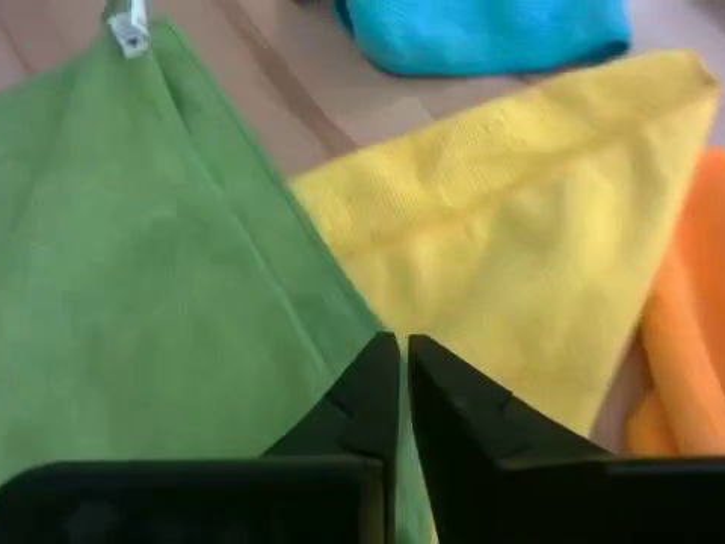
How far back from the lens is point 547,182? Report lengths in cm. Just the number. 21.9
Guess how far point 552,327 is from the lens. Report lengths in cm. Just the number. 19.2
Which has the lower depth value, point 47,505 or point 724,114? point 47,505
